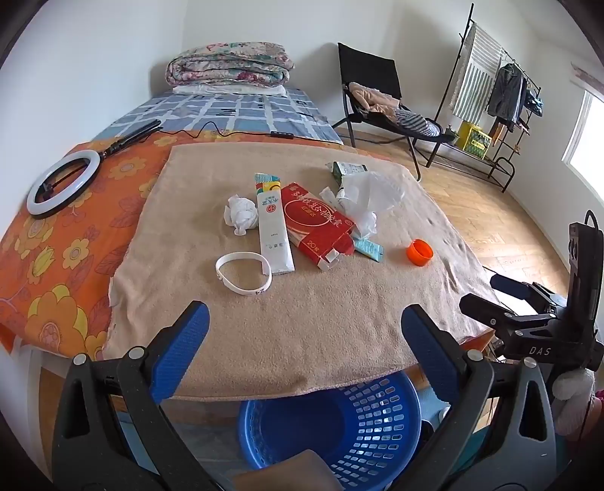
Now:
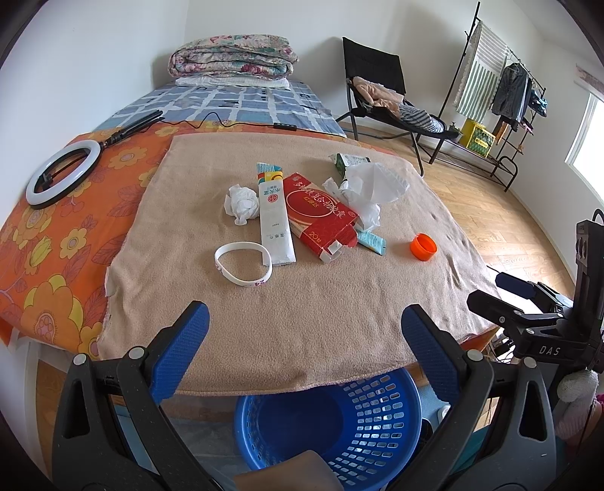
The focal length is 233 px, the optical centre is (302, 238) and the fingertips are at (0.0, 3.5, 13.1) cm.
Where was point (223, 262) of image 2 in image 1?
[224, 271]
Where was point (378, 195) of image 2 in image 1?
[374, 203]
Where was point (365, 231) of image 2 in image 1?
[362, 239]
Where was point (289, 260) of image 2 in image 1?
[288, 268]
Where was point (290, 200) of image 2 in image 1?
[288, 210]
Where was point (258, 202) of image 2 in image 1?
[257, 212]
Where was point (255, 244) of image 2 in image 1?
[254, 254]
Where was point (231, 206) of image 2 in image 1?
[231, 217]
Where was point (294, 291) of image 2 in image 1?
[294, 298]
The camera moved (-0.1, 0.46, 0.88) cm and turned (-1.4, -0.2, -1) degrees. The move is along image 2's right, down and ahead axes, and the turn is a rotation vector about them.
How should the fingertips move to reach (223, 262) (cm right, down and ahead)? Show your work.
In image 1: (224, 271)
Lens distortion: small
With the camera's turn undone = (224, 271) rotated by (1.4, 0.2, 1) degrees = (225, 264)
Parallax in x = 225 − 223 = 2 px, too small to triangulate
Depth by eye ≈ 27.5 cm
Right of the camera ≈ -9.8 cm
Down from the camera ≈ 2.9 cm
Offset = (right, down, depth) − fingertips = (-9.8, 2.9, 27.5) − (0.0, 3.5, 13.1) = (-9.8, -0.6, 14.4) cm
If I closed now, would that point be between the fingertips? no
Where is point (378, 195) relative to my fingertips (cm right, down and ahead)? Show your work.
In image 1: (374, 203)
Lens distortion: small
With the camera's turn undone = (374, 203) rotated by (1.4, 0.2, 1) degrees = (376, 198)
Parallax in y = 198 − 195 = 3 px, too small to triangulate
Depth by eye ≈ 32.2 cm
Right of the camera ≈ 11.0 cm
Down from the camera ≈ -6.2 cm
Offset = (right, down, depth) − fingertips = (11.0, -6.2, 32.2) − (0.0, 3.5, 13.1) = (11.0, -9.7, 19.1) cm
If I closed now, would that point be between the fingertips? no
